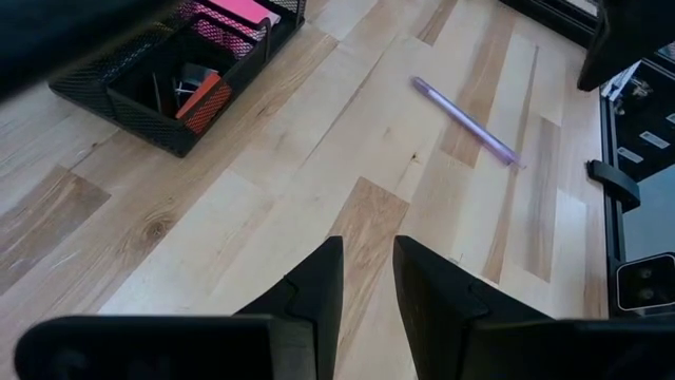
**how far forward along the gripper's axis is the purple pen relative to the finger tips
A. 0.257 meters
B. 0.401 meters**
A

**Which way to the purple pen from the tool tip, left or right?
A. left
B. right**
B

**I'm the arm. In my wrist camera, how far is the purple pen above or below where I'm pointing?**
Up 0.006 meters

